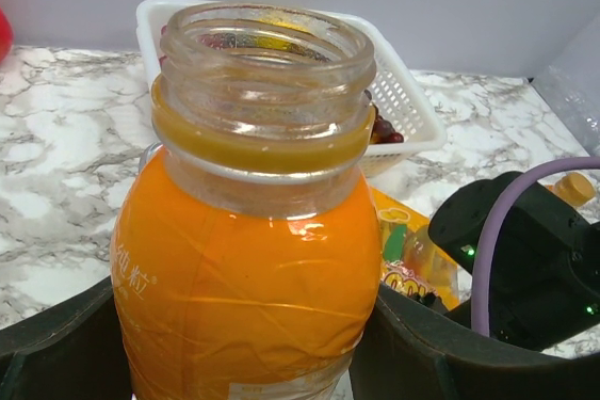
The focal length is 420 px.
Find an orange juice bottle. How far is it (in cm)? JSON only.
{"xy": [245, 248], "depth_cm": 7.2}
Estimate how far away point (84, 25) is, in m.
0.557
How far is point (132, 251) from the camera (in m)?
0.081
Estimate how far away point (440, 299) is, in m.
0.397
